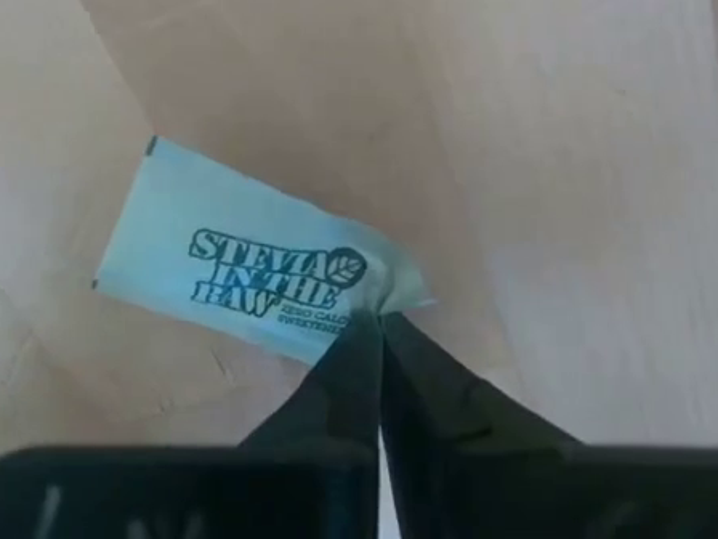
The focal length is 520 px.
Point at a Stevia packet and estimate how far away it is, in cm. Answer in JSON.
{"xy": [246, 276], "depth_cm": 10.2}
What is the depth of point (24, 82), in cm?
9.0
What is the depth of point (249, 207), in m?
0.097
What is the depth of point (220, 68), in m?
0.088
